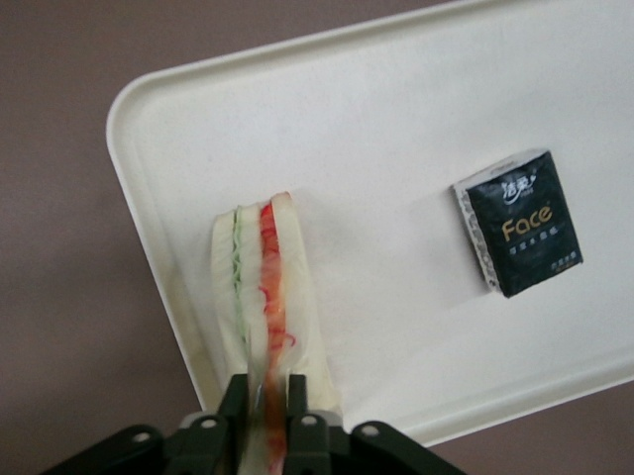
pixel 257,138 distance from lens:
22.1 cm
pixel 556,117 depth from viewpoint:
24.0 cm
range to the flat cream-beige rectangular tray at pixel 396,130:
23.0 cm
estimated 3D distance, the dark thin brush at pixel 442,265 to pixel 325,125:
not in frame
